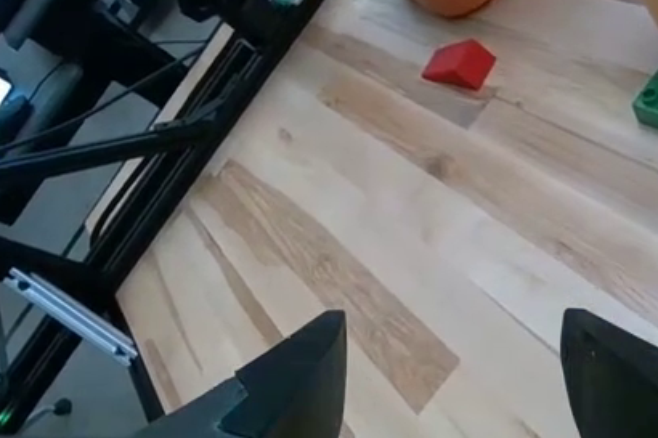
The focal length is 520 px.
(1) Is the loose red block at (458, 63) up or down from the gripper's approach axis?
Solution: up
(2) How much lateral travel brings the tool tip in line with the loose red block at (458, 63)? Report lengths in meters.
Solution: right by 0.034 m
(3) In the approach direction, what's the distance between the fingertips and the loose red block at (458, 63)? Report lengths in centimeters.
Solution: 33.9 cm
